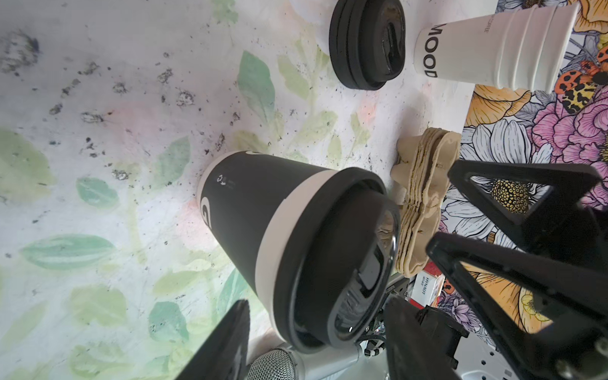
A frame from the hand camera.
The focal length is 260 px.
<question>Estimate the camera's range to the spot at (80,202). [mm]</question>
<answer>148</answer>
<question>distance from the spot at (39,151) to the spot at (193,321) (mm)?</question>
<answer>153</answer>
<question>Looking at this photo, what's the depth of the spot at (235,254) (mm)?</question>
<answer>146</answer>
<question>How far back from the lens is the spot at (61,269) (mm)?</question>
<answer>152</answer>
